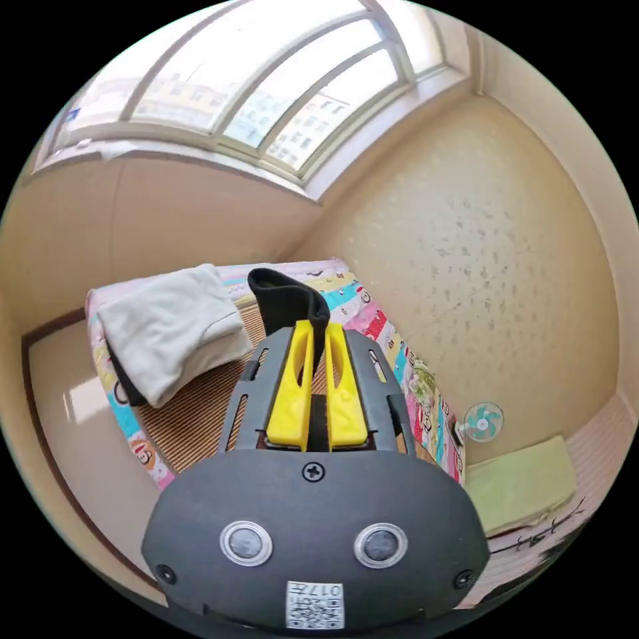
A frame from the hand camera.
**Can you measure the spot at pixel column 450, row 329 to the spot at pixel column 375, row 266 (cm)? Digits only.**
92

**Guess how far the spot at pixel column 373, row 192 is from the lens. (in cm) Digits only.**
147

**Give me the range from the camera to the spot at pixel column 450, row 329. (in cm) Digits only.**
152

**does the spot at pixel column 375, row 266 sit further than 70cm away from the lens
Write 1 for yes and 0 for no.**
1

**Find the depth of the spot at pixel column 463, row 367. (in cm) Digits only.**
154

